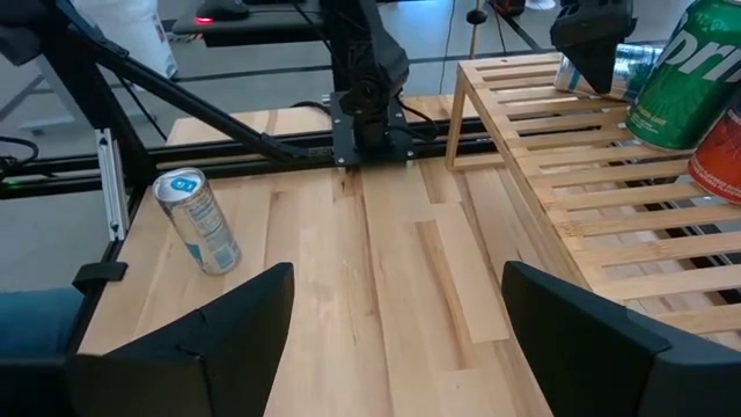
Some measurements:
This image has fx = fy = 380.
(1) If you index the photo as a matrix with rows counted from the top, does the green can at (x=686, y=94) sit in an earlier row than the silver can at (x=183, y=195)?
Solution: Yes
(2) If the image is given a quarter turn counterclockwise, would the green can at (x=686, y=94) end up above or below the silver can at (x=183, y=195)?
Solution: Above
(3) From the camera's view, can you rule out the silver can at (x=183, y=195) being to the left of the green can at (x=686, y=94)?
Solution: No
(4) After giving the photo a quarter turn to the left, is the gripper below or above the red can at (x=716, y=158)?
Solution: Below
